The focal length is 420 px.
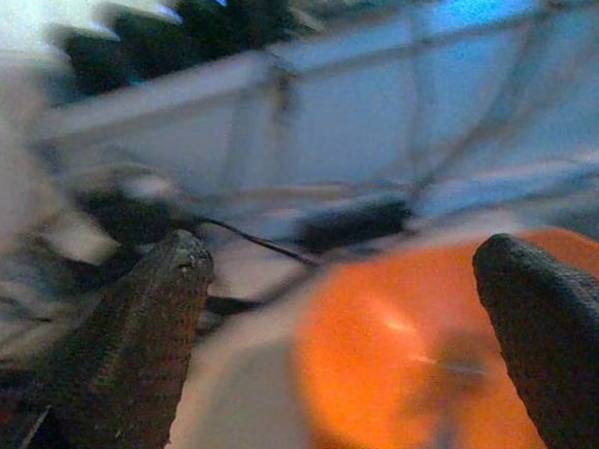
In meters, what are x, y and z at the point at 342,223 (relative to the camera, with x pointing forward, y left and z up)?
(0.487, -0.051, 0.000)

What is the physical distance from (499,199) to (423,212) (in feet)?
0.291

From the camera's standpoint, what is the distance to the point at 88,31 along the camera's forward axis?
0.555 m

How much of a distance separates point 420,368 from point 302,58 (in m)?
0.349

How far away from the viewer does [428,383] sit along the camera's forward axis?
0.257 meters

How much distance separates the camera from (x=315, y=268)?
0.462 m

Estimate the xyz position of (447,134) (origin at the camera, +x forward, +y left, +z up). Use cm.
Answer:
(47.0, -16.9, 10.2)

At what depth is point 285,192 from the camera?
535mm

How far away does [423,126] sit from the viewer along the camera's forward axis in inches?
18.45

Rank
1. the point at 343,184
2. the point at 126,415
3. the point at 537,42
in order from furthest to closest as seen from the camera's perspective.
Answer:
the point at 343,184
the point at 537,42
the point at 126,415

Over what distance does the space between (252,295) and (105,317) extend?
381mm

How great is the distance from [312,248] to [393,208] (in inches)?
4.23

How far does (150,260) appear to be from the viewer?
85mm

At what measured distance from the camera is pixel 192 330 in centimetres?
8.9

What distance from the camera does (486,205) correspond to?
0.488 m

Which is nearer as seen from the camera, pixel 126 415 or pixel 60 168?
pixel 126 415

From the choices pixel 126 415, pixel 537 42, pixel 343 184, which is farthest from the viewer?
pixel 343 184

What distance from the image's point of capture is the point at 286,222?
54.2 centimetres

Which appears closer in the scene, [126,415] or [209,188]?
[126,415]

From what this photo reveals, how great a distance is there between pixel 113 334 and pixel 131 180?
535 mm

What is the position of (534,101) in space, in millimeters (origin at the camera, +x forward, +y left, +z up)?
(445, -256, 134)

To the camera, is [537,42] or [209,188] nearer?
[537,42]

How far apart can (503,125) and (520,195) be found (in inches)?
3.32
